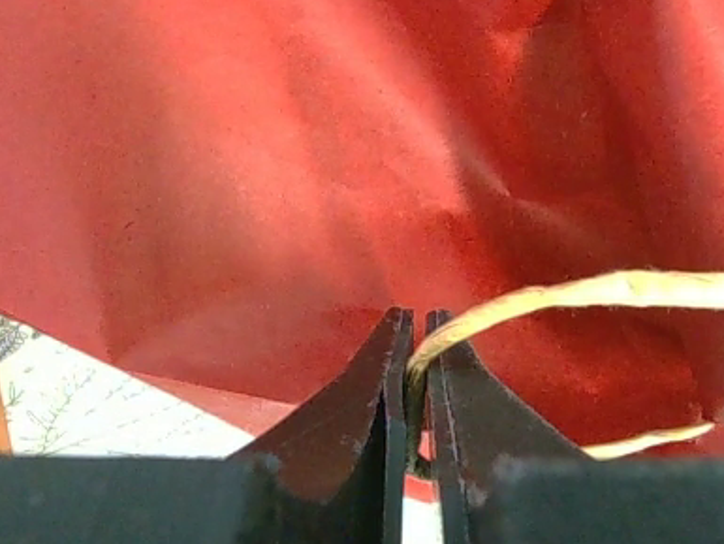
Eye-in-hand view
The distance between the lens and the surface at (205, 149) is 163 millimeters.
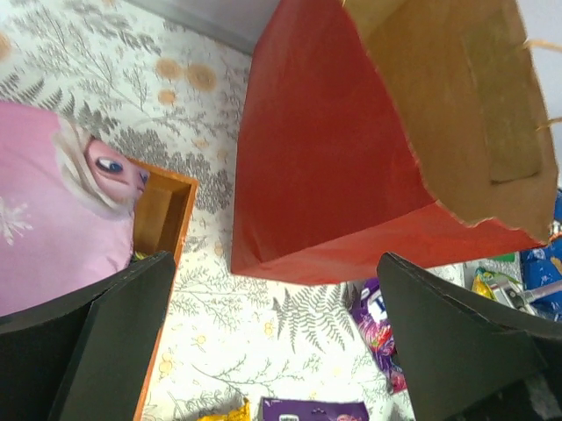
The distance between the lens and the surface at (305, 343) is 412 millimeters.
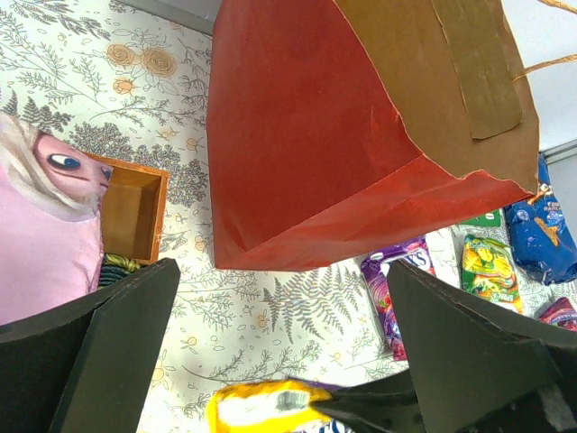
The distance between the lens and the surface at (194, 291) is 360 millimeters.
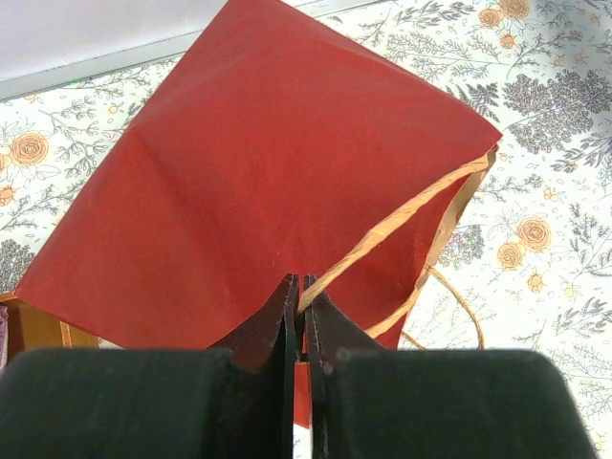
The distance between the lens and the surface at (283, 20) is 273 millimeters.
